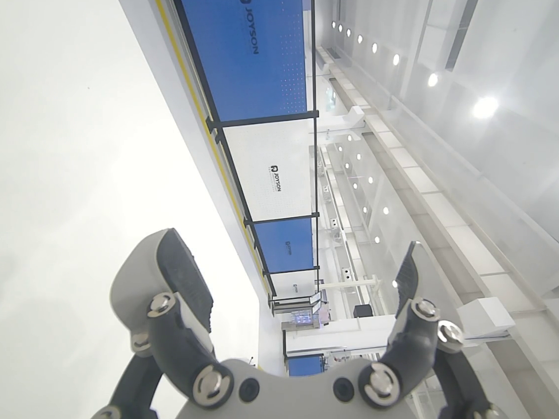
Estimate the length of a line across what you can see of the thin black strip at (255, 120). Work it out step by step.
Physical size ≈ 105.3 cm
Edges: (212, 126), (318, 113)
Apparent size = √((318 − 212)² + (126 − 113)²) = 107 px
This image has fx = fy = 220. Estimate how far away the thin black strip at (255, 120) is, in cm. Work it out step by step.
Depth = focal length × physical size / apparent size = 220 × 105.3 / 107 = 216.5 cm
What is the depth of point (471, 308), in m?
3.223
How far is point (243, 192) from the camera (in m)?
2.697
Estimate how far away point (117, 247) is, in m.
0.258
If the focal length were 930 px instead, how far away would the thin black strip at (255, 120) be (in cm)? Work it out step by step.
Depth = focal length × physical size / apparent size = 930 × 105.3 / 107 = 915.2 cm
